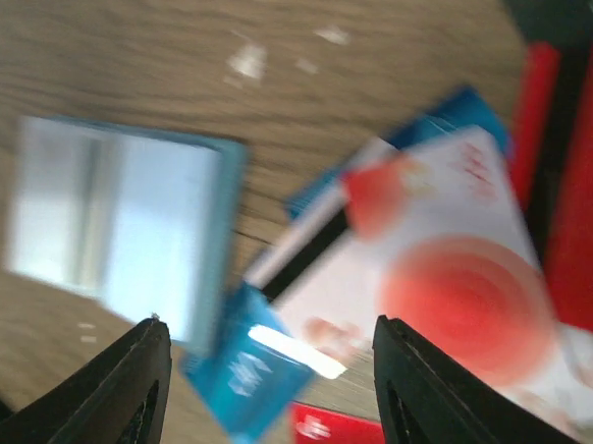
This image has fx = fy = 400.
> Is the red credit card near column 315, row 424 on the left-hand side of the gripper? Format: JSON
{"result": false}
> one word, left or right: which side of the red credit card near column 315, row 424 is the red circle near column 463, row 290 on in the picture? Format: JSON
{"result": "right"}
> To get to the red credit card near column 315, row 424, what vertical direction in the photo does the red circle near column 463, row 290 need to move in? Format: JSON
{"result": "down"}
